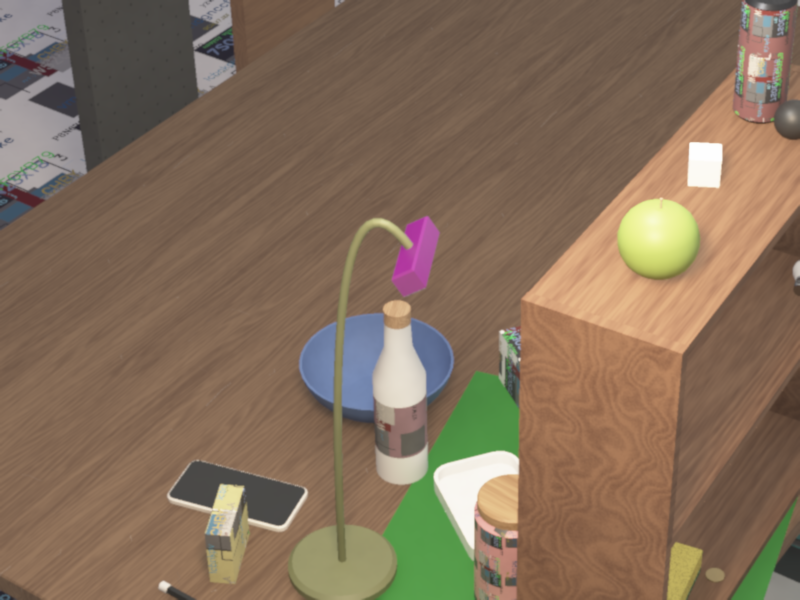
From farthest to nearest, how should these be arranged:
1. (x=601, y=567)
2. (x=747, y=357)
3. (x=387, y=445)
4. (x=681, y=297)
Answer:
(x=387, y=445) > (x=747, y=357) > (x=601, y=567) > (x=681, y=297)

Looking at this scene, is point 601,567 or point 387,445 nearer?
point 601,567

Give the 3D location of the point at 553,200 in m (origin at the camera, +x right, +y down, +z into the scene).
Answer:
(0.214, -0.139, 2.639)

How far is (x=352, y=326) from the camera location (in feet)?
7.693

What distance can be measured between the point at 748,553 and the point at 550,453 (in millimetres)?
404

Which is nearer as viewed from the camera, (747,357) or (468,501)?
(747,357)

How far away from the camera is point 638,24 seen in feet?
9.957

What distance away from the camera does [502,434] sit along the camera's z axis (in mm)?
2244

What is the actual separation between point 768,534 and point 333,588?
482 millimetres

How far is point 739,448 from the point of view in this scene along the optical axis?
1863mm

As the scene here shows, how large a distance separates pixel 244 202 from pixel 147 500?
0.612 m

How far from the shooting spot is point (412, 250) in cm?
178.1

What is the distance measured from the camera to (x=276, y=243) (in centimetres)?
257.2

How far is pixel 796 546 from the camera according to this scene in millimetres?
2972

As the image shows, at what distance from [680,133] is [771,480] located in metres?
0.475

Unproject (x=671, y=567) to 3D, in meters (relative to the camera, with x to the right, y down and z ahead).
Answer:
(0.287, 0.282, 2.000)

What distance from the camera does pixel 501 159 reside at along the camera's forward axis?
272.6 cm
